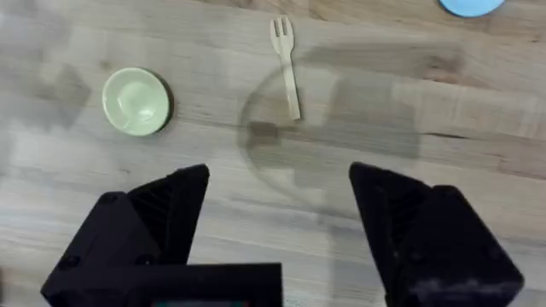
The pale yellow plate near (135, 97) has a width of 0.08 m.
A string stretched from the fork near (281, 26) to the pale yellow plate near (135, 97) would measure 0.19 m.
